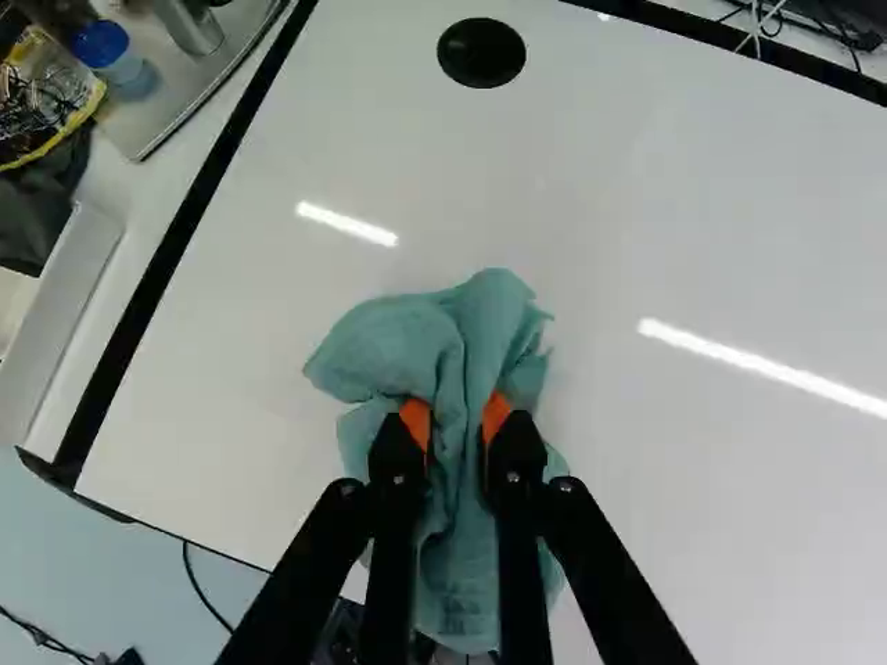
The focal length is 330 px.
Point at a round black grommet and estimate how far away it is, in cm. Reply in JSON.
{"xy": [481, 51], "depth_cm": 31.9}
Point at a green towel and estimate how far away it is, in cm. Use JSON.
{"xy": [445, 347], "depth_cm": 16.7}
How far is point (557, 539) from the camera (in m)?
0.111
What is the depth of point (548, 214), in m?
0.289
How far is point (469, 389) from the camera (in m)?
0.159
